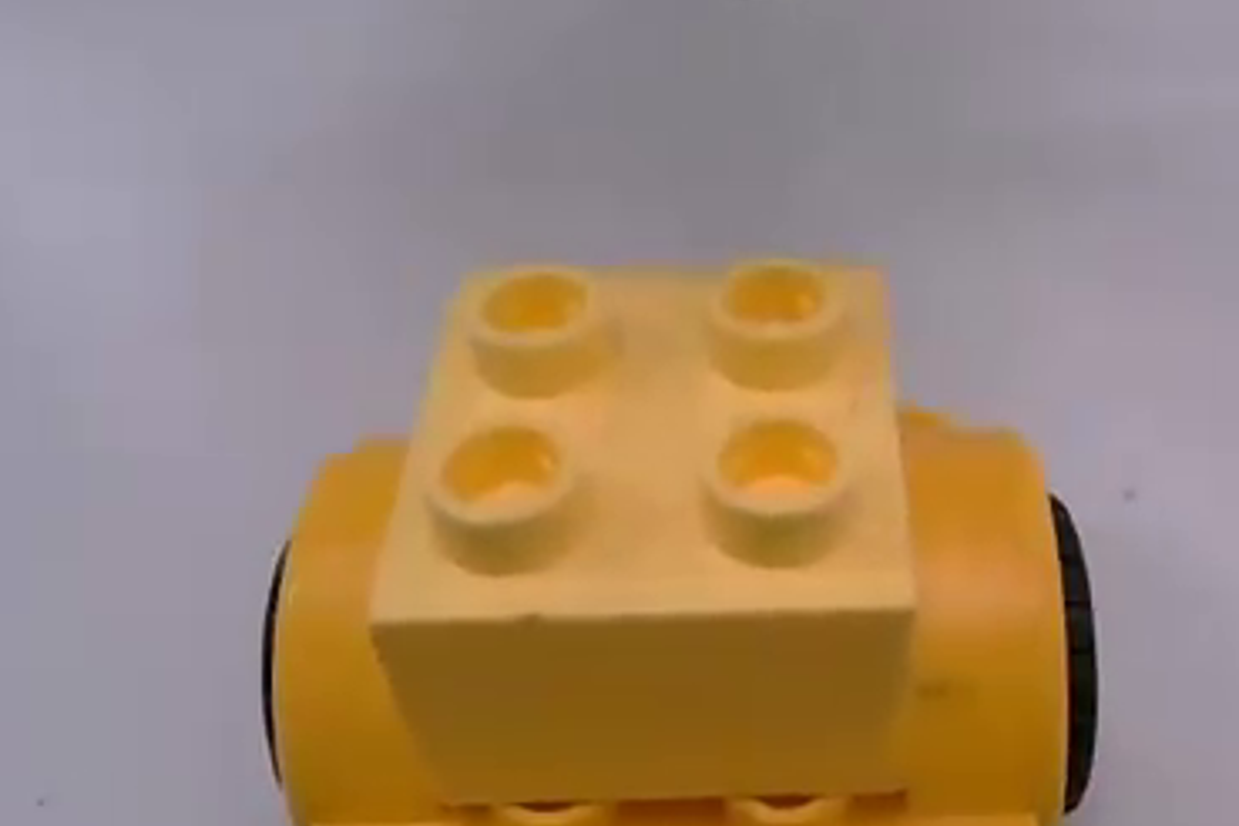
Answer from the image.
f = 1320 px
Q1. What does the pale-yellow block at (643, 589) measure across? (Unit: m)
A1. 0.032

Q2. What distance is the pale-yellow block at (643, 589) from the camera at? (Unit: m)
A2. 0.080

